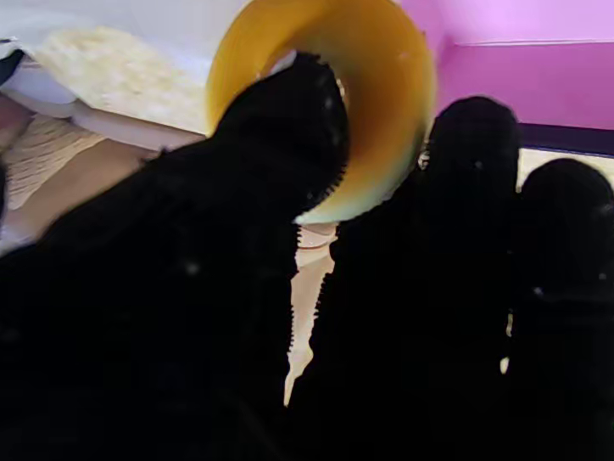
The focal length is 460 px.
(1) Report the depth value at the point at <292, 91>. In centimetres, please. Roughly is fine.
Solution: Roughly 8 cm.
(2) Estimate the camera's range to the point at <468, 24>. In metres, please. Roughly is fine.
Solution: 0.28 m or so.
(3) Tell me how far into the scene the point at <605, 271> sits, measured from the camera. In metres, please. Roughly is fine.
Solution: It's about 0.09 m away.
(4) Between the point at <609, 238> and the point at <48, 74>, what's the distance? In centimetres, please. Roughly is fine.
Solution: My estimate is 99 cm.
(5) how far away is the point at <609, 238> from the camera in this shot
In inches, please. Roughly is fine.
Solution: That's 4 in.
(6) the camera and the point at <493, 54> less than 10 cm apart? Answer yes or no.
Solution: no
